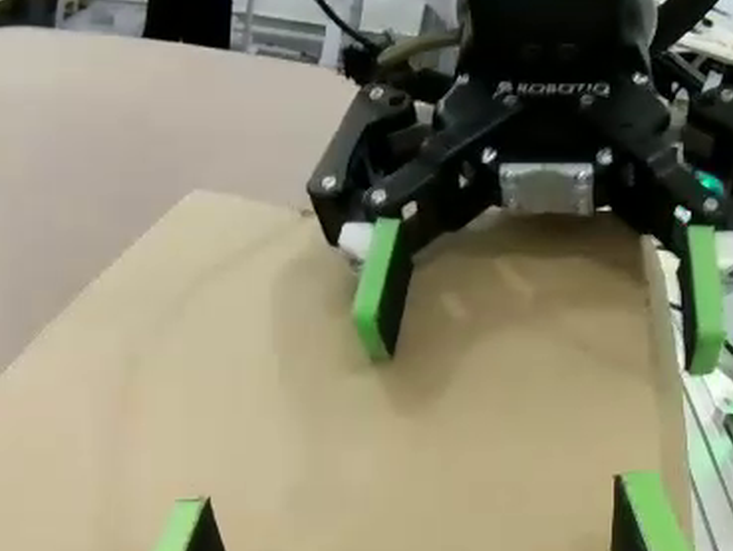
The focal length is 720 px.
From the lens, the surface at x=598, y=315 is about 22 centimeters away.
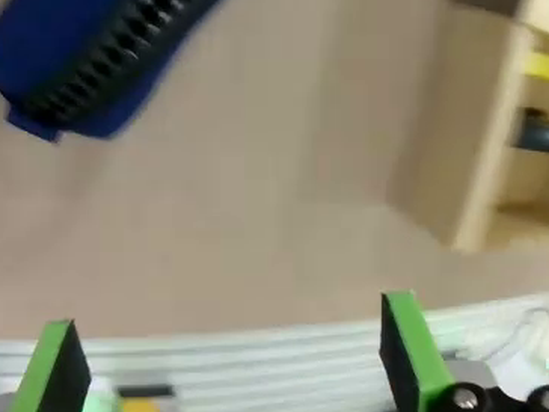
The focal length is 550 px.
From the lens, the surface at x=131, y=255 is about 39 centimeters away.
